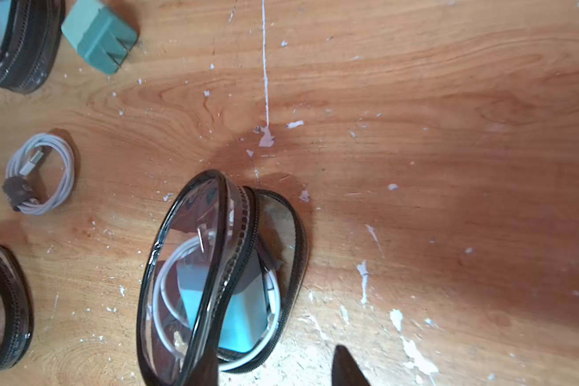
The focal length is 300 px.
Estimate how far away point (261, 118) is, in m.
0.196
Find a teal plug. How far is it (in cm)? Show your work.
Pixel: (99, 35)
Endpoints: (79, 54), (115, 13)
Size in the image = sqrt((115 - 79)^2 + (54 - 13)^2) = 55 px
Physical size: about 4.0 cm
Depth = focal length * physical size / size in the image = 300 * 4.0 / 55 = 21.8 cm
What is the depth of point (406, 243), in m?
0.160
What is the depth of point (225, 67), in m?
0.209
